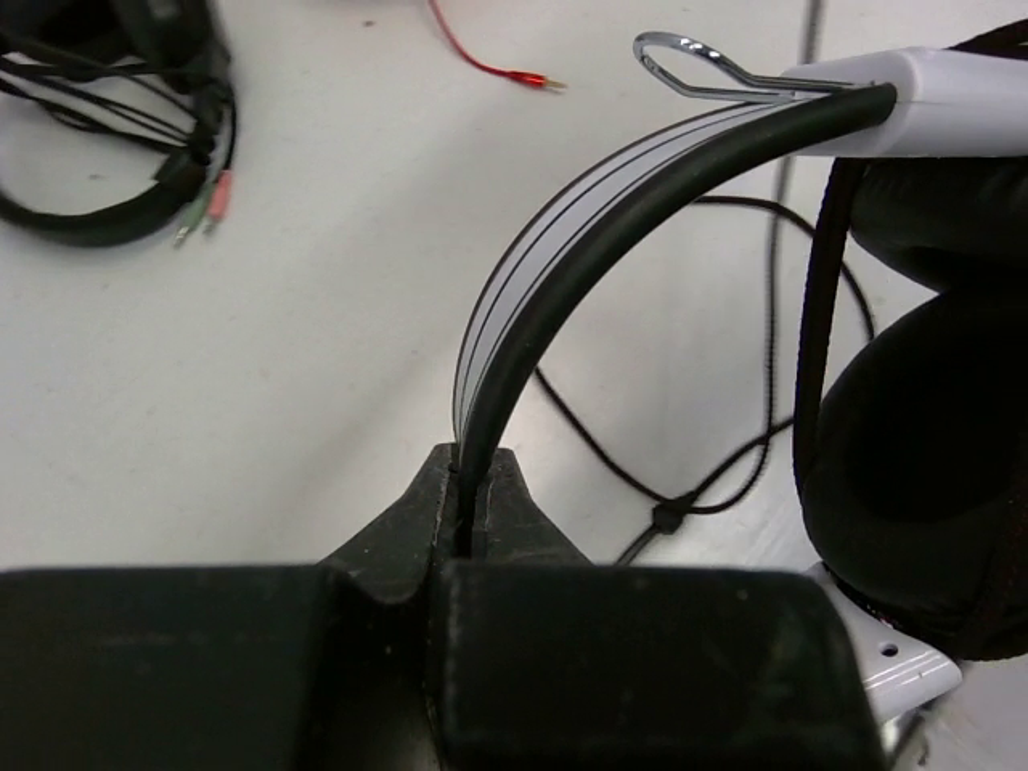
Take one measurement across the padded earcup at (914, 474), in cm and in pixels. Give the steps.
Actual span ≈ 8.5 cm
Edge pixels: (914, 310), (914, 635)
Apparent span = 635 − 310 = 325 px
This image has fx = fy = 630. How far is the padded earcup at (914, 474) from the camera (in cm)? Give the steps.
Depth = focal length × actual span ÷ apparent span = 630 × 8.5 ÷ 325 = 16.5 cm
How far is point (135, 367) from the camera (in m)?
0.37
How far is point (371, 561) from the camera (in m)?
0.08
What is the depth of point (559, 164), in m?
0.40
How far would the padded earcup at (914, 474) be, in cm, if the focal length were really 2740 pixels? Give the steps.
Depth = focal length × actual span ÷ apparent span = 2740 × 8.5 ÷ 325 = 71.7 cm
